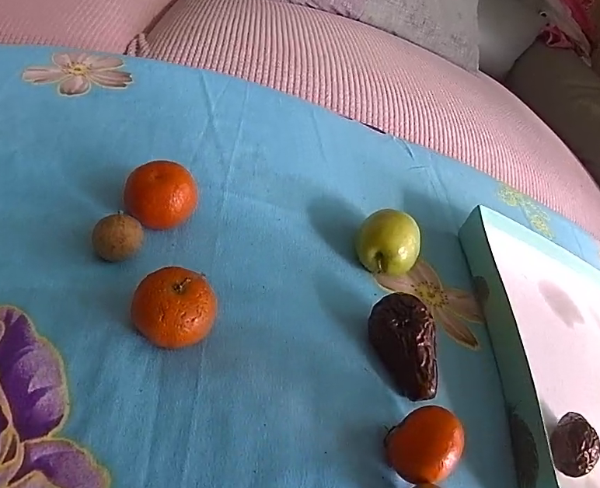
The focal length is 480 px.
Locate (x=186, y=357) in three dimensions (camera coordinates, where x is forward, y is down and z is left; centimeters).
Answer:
(19.7, 4.9, 4.9)

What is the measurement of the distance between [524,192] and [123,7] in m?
0.559

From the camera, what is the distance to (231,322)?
0.728 ft

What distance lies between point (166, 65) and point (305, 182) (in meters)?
0.176

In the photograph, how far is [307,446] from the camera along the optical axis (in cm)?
18.8

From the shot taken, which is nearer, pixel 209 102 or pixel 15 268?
pixel 15 268

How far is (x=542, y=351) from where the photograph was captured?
1.014 feet

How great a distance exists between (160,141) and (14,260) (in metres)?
0.140

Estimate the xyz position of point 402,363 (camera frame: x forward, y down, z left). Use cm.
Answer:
(22.9, 5.6, -5.2)

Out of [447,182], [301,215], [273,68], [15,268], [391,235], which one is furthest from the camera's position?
[273,68]

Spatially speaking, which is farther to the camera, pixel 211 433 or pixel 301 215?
pixel 301 215

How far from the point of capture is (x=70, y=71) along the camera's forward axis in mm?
347

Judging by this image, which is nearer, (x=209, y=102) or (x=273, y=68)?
(x=209, y=102)

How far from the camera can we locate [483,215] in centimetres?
35.2

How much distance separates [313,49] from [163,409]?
50.3cm

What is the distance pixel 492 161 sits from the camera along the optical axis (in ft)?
1.800

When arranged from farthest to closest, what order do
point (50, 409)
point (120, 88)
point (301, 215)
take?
point (120, 88) > point (301, 215) > point (50, 409)

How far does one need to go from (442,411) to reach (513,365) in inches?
3.42

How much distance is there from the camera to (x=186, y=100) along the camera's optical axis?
36.1cm

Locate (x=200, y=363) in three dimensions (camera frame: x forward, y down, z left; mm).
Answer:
(197, 51, 43)

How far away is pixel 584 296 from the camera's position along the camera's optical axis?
405 mm

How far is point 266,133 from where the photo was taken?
0.362 m

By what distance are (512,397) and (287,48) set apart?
0.445m
